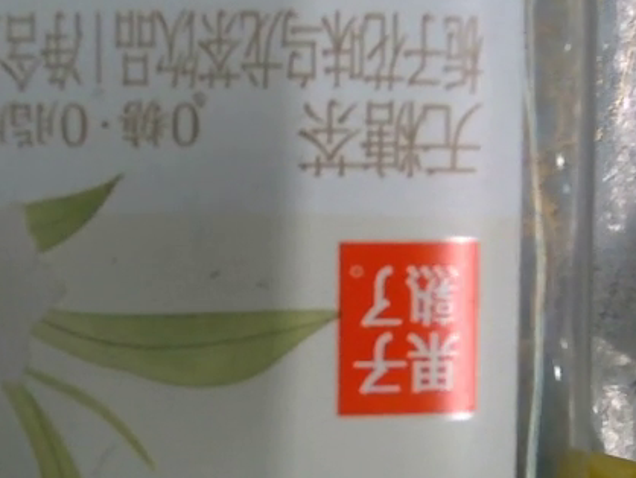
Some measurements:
Prompt: How far is the white-labelled bottle at 171,294 from me, looking through this camera? Round it.
Response: Looks like 5 cm.

Prompt: Compared with point 175,314, is point 546,218 farther from the camera?
Response: yes

Prompt: Please compare point 128,216 and point 583,440 and say which is nearer to the camera.
Response: It's point 128,216.

Prompt: How long would a straight line from point 583,440 to the white-labelled bottle at 171,294 be? Round it.
Response: They're about 8 cm apart.

Prompt: How far back from the lens is point 578,469? Round it.
Response: I'd estimate 9 cm.

Prompt: If I'm looking through this camera, how far away is point 592,423? Round it.
Response: 10 cm or so.

Prompt: So how far away from us is point 616,210 in this picture? Round it.
Response: It's about 10 cm away.

